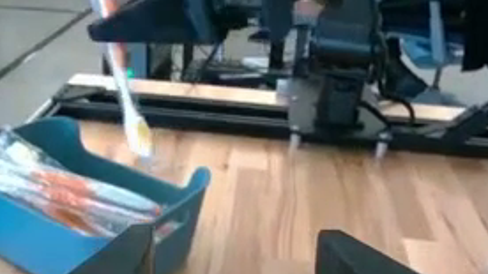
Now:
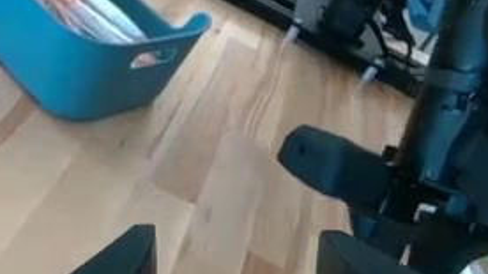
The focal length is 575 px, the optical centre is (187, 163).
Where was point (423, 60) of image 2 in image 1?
[431, 115]
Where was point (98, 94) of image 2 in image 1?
out of view
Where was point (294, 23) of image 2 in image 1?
[293, 131]
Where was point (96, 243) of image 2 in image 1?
out of view
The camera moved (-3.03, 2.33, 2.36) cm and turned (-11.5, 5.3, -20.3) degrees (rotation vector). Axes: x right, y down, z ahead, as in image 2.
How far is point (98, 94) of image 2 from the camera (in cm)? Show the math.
Match in image 1: out of view, so can't triangulate
Estimated depth ≈ 40.3 cm
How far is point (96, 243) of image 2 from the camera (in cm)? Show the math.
Match in image 1: out of view, so can't triangulate
Estimated depth ≈ 34.6 cm
